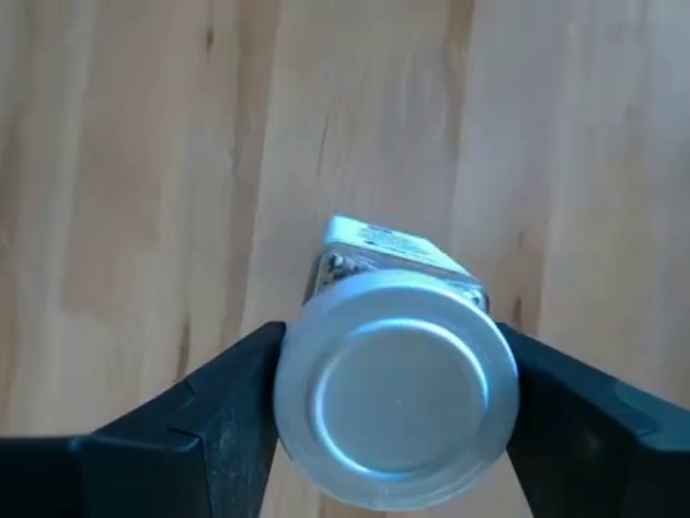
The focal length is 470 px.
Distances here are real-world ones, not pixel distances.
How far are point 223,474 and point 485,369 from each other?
0.047 meters

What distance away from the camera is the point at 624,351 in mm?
203

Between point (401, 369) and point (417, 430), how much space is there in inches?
0.48

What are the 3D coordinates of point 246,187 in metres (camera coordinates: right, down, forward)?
(-0.045, -0.032, 0.211)

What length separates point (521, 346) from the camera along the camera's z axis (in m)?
0.089

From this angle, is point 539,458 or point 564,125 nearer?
point 539,458

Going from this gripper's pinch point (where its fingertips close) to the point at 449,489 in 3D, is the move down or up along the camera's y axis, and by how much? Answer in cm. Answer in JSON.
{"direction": "down", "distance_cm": 2.4}

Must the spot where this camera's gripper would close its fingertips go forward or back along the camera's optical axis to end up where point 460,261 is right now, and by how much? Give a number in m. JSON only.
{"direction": "forward", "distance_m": 0.098}

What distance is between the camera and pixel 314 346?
82mm

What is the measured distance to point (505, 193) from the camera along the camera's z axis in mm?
207

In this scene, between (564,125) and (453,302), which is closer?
(453,302)

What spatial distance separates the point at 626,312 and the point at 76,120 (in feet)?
0.866

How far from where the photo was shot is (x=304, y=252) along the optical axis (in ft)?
0.686

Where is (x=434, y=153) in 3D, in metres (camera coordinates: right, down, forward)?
(0.040, -0.047, 0.208)

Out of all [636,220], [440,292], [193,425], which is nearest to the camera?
[193,425]

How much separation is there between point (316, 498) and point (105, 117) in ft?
0.652

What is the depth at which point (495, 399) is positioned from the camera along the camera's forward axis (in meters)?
0.083

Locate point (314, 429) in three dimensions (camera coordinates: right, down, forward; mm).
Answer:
(-6, 30, 83)

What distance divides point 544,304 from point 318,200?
110mm

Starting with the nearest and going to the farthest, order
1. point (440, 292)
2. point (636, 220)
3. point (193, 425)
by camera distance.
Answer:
point (193, 425) < point (440, 292) < point (636, 220)

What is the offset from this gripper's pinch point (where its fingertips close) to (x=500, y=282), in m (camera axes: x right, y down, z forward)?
(0.059, -0.008, 0.097)

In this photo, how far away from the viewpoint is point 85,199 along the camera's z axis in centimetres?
21.3

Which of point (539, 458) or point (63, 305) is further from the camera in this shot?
point (63, 305)

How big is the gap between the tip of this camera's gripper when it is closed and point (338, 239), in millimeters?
27

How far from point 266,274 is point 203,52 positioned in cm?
10.6

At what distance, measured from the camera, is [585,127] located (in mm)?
207

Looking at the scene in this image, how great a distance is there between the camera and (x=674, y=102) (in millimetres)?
205
